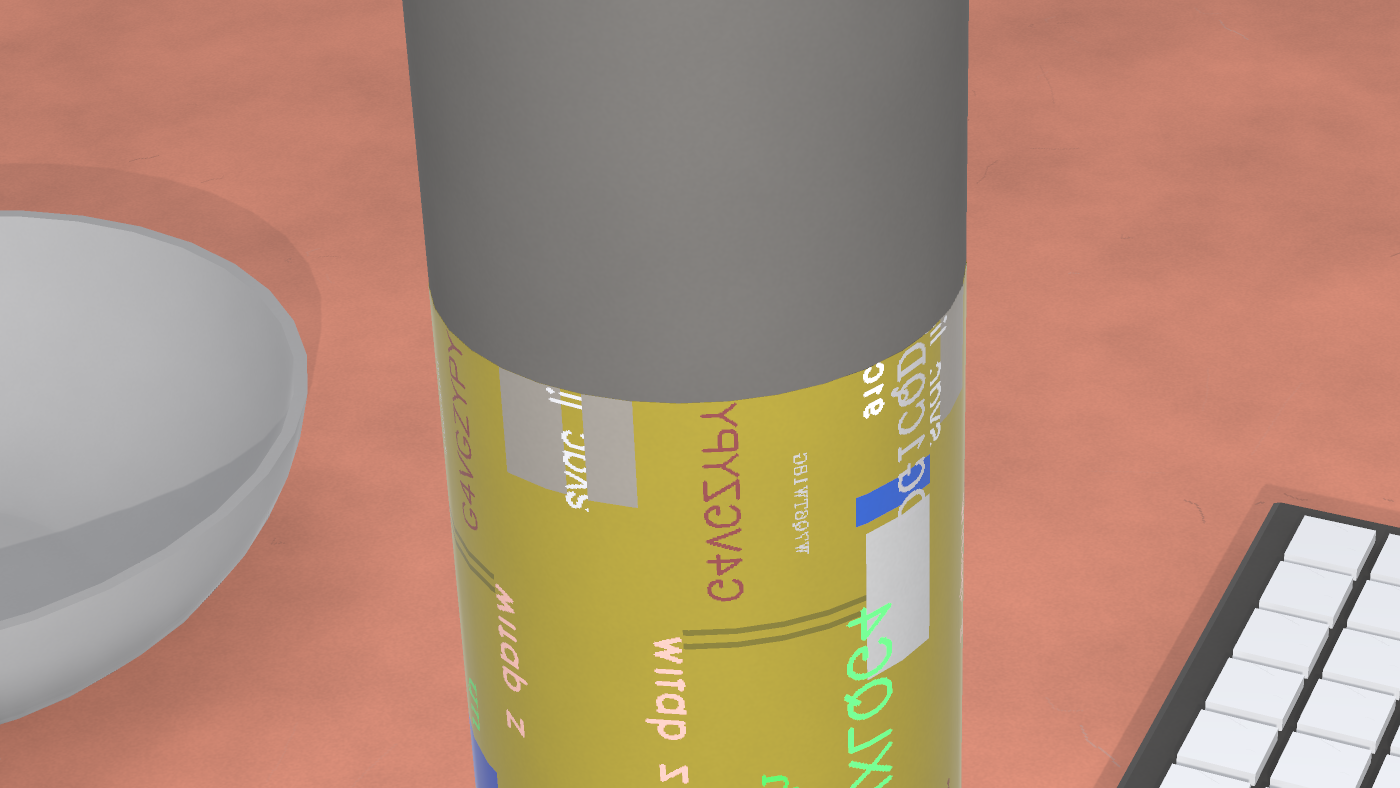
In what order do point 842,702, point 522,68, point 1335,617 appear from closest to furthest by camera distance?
point 522,68
point 842,702
point 1335,617

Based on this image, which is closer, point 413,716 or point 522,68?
point 522,68

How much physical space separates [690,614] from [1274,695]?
0.184 m

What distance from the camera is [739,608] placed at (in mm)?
488

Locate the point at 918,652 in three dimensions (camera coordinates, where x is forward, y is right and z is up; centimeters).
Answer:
(51.4, 3.6, -4.3)

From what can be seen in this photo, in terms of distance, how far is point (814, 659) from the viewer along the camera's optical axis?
49.8 centimetres

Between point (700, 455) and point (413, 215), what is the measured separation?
0.393 m

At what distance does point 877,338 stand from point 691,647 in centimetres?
6.0

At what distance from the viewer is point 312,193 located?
2.843 ft

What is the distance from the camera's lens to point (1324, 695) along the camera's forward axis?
2.054ft

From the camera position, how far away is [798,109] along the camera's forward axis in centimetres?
44.6

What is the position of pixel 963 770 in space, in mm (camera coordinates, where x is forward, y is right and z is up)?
(637, 54, -78)

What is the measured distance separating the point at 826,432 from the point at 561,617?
56 mm

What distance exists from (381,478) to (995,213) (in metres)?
0.200

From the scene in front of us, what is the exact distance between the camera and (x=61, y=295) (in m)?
0.746

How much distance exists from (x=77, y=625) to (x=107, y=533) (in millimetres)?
107

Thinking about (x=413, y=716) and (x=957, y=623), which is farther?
(x=413, y=716)

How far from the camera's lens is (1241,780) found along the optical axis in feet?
1.993

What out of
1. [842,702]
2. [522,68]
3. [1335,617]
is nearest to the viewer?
[522,68]

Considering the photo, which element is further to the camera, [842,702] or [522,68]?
[842,702]

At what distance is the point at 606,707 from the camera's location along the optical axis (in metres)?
0.503

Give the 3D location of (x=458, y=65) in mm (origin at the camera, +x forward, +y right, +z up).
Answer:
(456, -36, 49)

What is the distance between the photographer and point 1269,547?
2.220ft
